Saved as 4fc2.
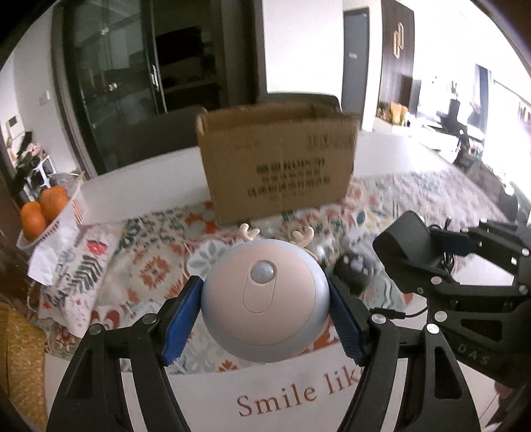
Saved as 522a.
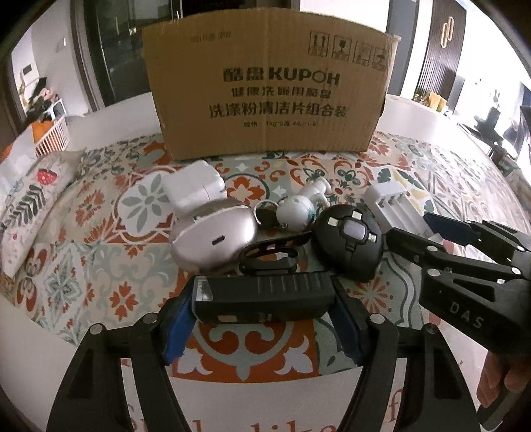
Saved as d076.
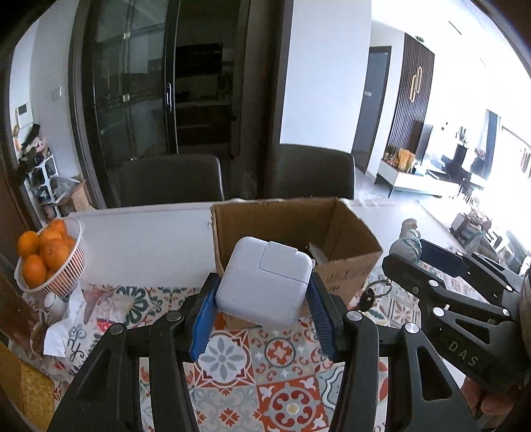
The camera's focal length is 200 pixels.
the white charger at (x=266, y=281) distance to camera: 0.100 m
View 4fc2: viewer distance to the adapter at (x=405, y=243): 0.118 m
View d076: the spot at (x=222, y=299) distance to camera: 0.096 m
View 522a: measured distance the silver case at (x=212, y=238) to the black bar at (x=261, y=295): 0.048 m
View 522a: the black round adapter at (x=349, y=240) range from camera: 0.124 m
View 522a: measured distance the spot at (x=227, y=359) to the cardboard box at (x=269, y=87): 0.208 m
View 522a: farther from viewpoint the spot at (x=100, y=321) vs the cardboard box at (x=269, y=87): the cardboard box at (x=269, y=87)
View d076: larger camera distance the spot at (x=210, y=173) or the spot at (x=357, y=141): the spot at (x=357, y=141)
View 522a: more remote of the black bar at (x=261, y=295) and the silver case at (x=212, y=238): the silver case
